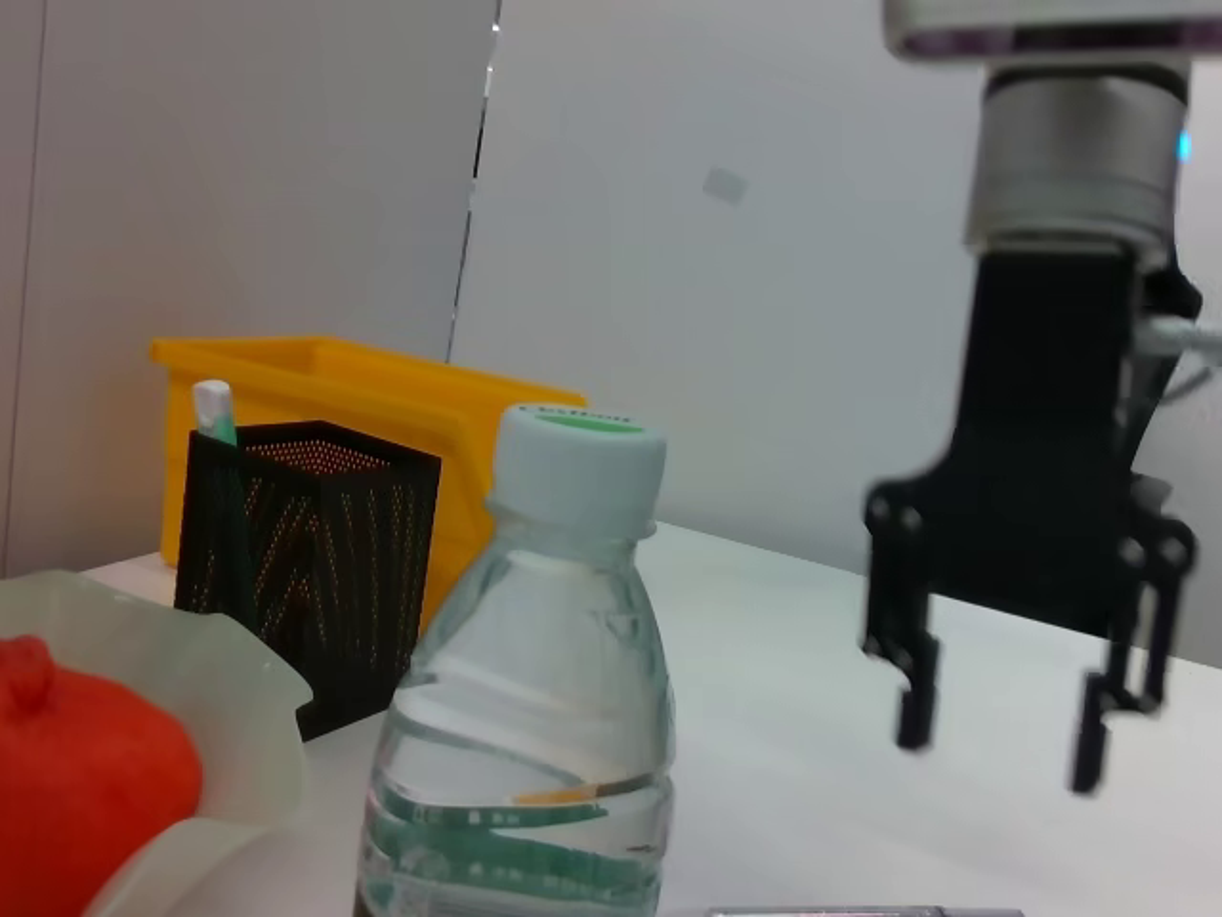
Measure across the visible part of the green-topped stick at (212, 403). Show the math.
True size ≈ 2.4 cm
Edge pixels: (211, 380), (216, 439)
Apparent size = √((216 - 211)² + (439 - 380)²) = 59 px
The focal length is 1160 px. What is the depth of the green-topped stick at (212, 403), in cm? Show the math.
Depth = focal length × true size / apparent size = 1160 × 2.4 / 59 = 47.2 cm
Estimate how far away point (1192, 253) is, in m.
2.224
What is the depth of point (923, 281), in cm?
84.5
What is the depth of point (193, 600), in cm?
46.3
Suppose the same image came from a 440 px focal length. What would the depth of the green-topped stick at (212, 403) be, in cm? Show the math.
Depth = focal length × true size / apparent size = 440 × 2.4 / 59 = 17.9 cm
